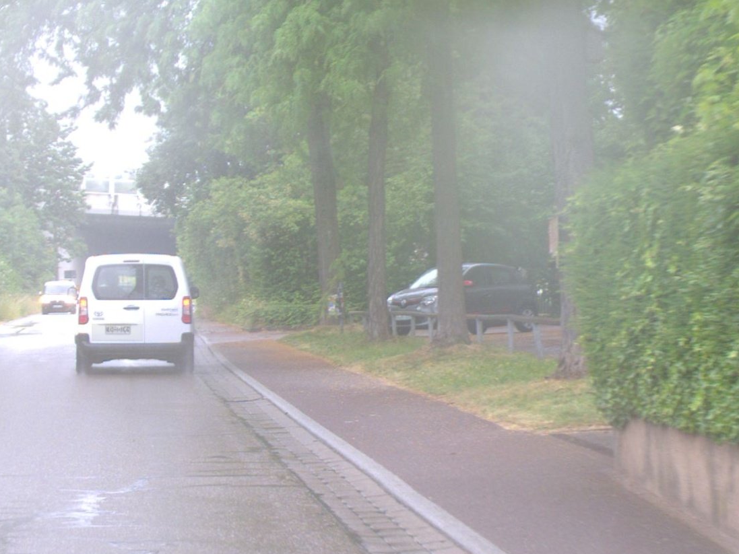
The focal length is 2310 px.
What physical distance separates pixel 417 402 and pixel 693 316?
12.7 meters

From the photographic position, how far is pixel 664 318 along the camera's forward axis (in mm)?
13054

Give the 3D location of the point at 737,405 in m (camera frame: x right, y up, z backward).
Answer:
(1.82, -0.63, -11.42)

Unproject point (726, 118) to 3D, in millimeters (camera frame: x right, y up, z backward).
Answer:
(1683, 742, -10936)

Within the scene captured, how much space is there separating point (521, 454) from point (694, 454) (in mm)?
4488

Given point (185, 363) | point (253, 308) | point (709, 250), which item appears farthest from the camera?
point (253, 308)

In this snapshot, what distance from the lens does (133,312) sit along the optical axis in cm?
3378

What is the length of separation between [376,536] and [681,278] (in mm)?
2288

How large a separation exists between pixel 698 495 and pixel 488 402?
969 centimetres

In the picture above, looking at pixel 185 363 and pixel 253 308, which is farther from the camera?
pixel 253 308

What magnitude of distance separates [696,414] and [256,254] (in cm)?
5728

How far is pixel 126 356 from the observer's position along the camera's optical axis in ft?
113

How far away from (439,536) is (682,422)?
1520 mm

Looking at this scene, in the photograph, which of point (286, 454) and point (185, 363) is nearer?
point (286, 454)

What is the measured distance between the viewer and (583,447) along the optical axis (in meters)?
17.7

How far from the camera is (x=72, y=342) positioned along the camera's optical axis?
33677 millimetres

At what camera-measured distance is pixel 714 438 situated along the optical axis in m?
12.3

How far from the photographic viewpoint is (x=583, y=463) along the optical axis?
16356 mm

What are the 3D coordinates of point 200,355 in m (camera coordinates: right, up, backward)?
(-2.49, -1.15, -33.90)

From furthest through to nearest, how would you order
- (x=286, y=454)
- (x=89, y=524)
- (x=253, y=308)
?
(x=253, y=308), (x=286, y=454), (x=89, y=524)

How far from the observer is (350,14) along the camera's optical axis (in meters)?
28.5

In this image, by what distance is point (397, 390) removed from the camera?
2718 cm

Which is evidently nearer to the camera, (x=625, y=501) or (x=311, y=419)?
(x=625, y=501)
